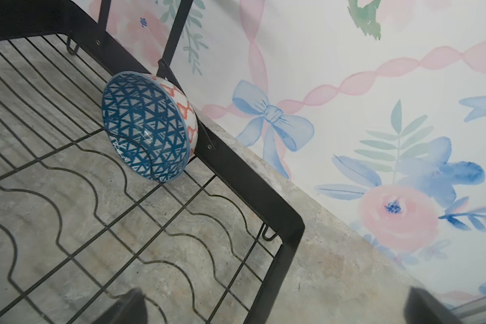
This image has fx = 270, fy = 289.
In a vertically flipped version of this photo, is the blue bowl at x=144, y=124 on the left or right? left
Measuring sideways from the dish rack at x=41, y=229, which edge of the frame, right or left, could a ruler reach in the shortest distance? left
